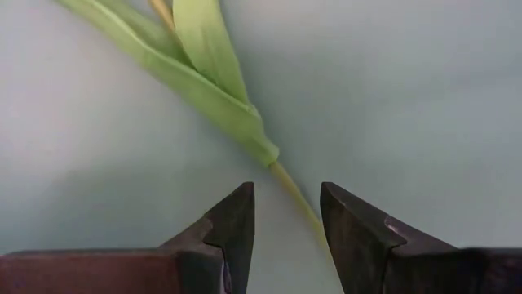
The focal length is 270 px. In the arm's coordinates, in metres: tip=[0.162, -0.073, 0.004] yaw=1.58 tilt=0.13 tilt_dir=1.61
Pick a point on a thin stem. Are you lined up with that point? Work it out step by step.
Thin stem: at (294, 195)
Going straight down, the gripper lands at: (286, 191)
Gap right in the image ~ 0.003 m
Gap up in the image ~ -0.002 m
Image right, in the arm's axes = (cos(yaw), sin(yaw)) = (cos(1.58), sin(1.58)) = (-0.009, 1.000)
Image up, in the arm's axes = (-sin(yaw), cos(yaw)) = (-1.000, -0.009)
Move = gap right * image right + gap up * image up = 0.003 * (-0.009, 1.000) + (-0.002) * (-1.000, -0.009) = (0.002, 0.003) m
Goal = tip + move = (0.162, -0.073) + (0.002, 0.003) = (0.164, -0.070) m
Distance to move = sqrt(0.002**2 + 0.003**2) = 0.004 m
Lined up (within 0.02 m)? 0.004 < 0.02, so yes
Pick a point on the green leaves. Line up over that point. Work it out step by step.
Green leaves: at (204, 89)
Going straight down, the gripper lands at: (286, 191)
Gap right in the image ~ -0.031 m
Gap up in the image ~ 0.044 m
Image right, in the arm's axes = (cos(yaw), sin(yaw)) = (cos(1.58), sin(1.58)) = (-0.009, 1.000)
Image up, in the arm's axes = (-sin(yaw), cos(yaw)) = (-1.000, -0.009)
Move = gap right * image right + gap up * image up = -0.031 * (-0.009, 1.000) + 0.044 * (-1.000, -0.009) = (-0.044, -0.031) m
Goal = tip + move = (0.162, -0.073) + (-0.044, -0.031) = (0.118, -0.104) m
Distance to move = sqrt((-0.044)**2 + (-0.031)**2) = 0.054 m
Lined up already (within 0.02 m)? 0.054 >= 0.02, so no
